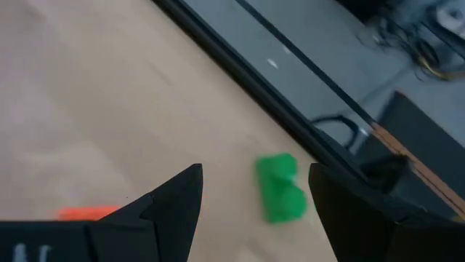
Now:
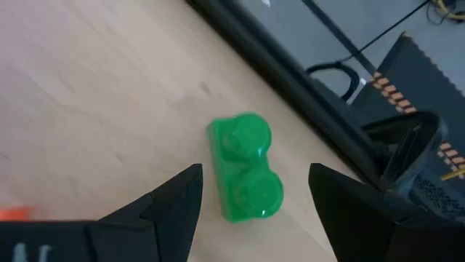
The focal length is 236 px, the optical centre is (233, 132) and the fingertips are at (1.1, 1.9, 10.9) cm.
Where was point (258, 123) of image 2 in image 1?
[290, 159]
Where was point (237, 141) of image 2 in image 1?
[277, 170]
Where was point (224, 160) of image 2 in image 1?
[269, 183]
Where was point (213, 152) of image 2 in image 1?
[261, 179]
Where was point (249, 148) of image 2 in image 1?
[285, 173]
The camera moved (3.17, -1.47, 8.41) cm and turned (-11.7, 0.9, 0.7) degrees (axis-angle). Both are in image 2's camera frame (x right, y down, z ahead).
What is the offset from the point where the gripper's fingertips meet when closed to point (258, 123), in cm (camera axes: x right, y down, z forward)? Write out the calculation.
In image 1: (290, 159)
Lens distortion: small
Without the rotation = (290, 159) rotated by (11.7, -0.9, -0.7) degrees = (286, 110)
Parallax in x = 286 - 258 = 28 px
Pixels from centre = 286 - 233 = 53 px
Depth = (focal length * move right - pixels from centre * move ahead) / parallax = (236 * 3.17 - 53 * 8.41) / 28 = (748.12 - 445.73) / 28 = 302.39 / 28 = 10.8 cm
Right of the camera = (x - centre x) * depth / focal length = (258 - 233) * 10.8 / 236 = 1.1 cm
Down from the camera = (y - centre y) * depth / focal length = (123 - 132) * 10.8 / 236 = -0.4 cm
Offset = (right, down, depth) - fingertips = (1.1, -0.4, 10.8) - (1.1, 1.9, 10.9) = (0.0, -2.3, -0.1) cm
Would the fingertips close on that exact spot? no
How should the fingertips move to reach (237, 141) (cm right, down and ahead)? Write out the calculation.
In image 1: (277, 170)
Lens distortion: small
Without the rotation = (277, 170) rotated by (11.7, -0.9, -0.7) degrees = (273, 121)
Parallax in x = 273 - 237 = 36 px
Pixels from centre = 273 - 233 = 40 px
Depth = (focal length * move right - pixels from centre * move ahead) / parallax = (236 * 3.17 - 40 * 8.41) / 36 = (748.12 - 336.4) / 36 = 411.72 / 36 = 11.4 cm
Right of the camera = (x - centre x) * depth / focal length = (237 - 233) * 11.4 / 236 = 0.2 cm
Down from the camera = (y - centre y) * depth / focal length = (141 - 132) * 11.4 / 236 = 0.4 cm
Offset = (right, down, depth) - fingertips = (0.2, 0.4, 11.4) - (1.1, 1.9, 10.9) = (-0.9, -1.5, 0.5) cm
Would the fingertips close on that exact spot? maybe
